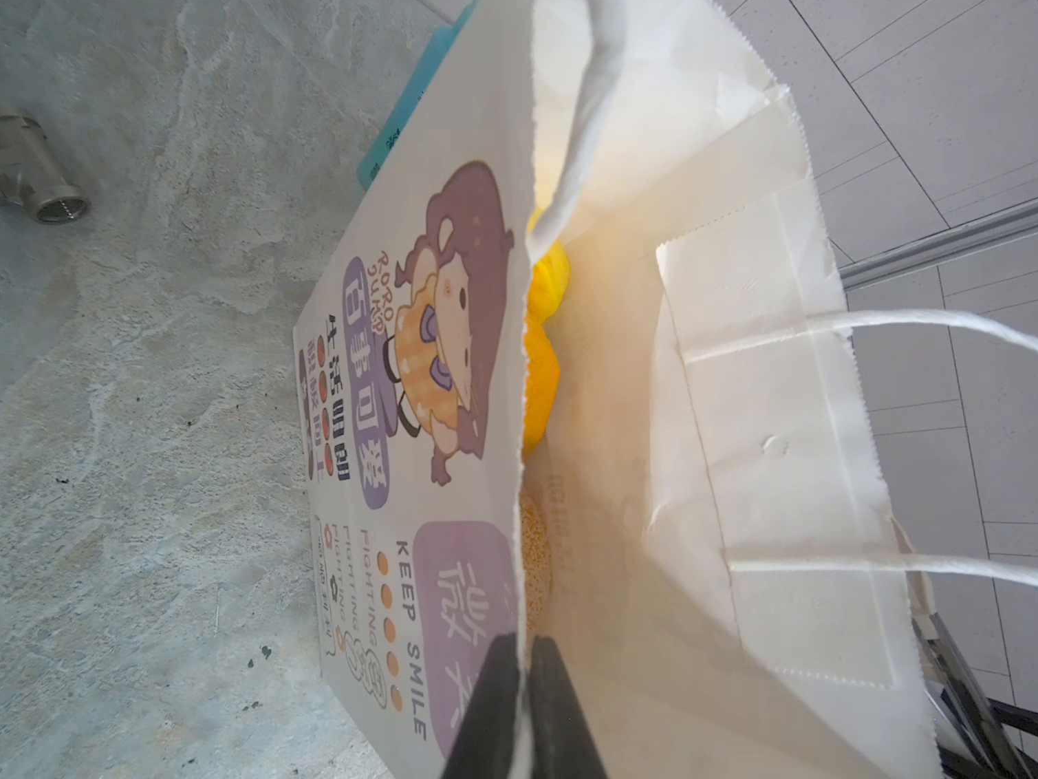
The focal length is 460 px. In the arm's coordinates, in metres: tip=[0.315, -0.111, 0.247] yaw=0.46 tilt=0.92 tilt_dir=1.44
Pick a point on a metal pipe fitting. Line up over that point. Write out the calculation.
Metal pipe fitting: at (13, 166)
Where the gripper would land: (452, 627)
Gap right in the image ≈ -0.147 m
Gap up in the image ≈ 0.185 m
Image right, in the arm's axes = (cos(yaw), sin(yaw)) = (cos(0.46), sin(0.46)) = (0.896, 0.444)
Image up, in the arm's axes = (-sin(yaw), cos(yaw)) = (-0.444, 0.896)
Move = gap right · image right + gap up · image up = -0.147 · (0.896, 0.444) + 0.185 · (-0.444, 0.896) = (-0.214, 0.100) m
Goal = tip + move = (0.315, -0.111) + (-0.214, 0.100) = (0.101, -0.011) m
Length of the move = √((-0.214)² + 0.100²) = 0.236 m
Lined up before the move (within 0.02 m)? 0.236 ≥ 0.02, so no
